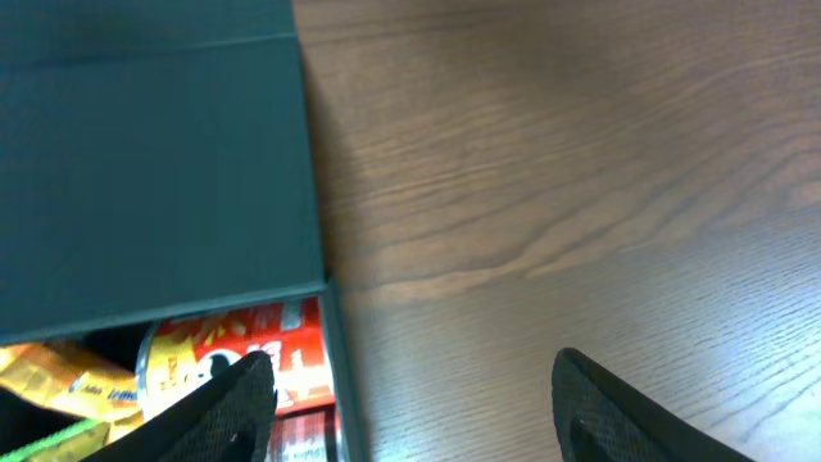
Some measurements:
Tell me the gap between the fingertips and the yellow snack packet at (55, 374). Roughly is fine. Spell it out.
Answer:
Twenty-three centimetres.
